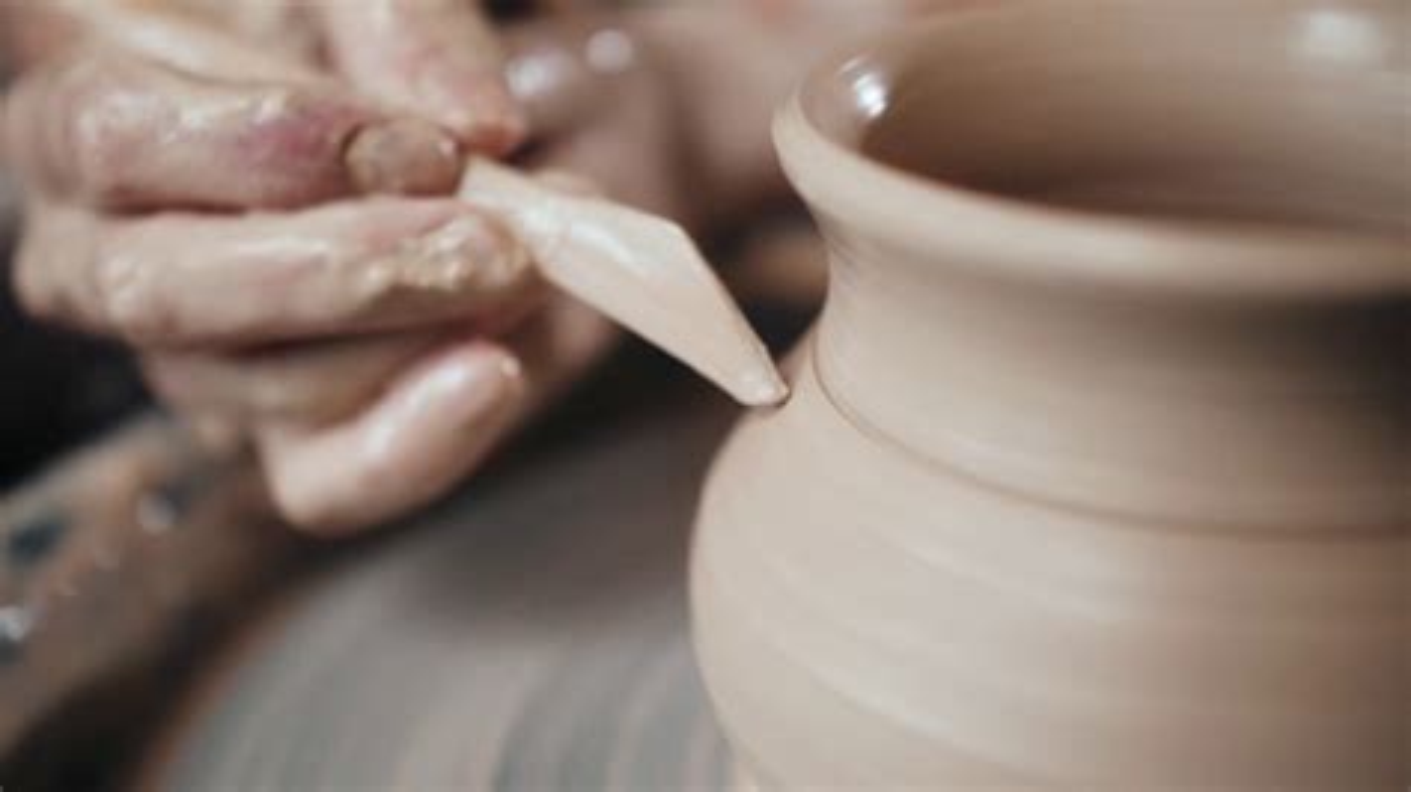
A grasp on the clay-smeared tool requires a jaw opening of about 17 mm.
